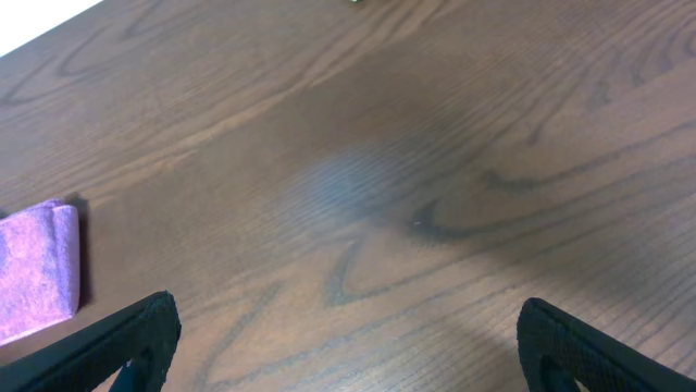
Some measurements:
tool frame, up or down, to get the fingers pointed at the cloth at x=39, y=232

down

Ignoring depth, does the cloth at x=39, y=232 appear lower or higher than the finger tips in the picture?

higher

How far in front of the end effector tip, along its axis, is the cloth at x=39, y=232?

22.9 centimeters

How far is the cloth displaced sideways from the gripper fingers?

30.8 centimeters left

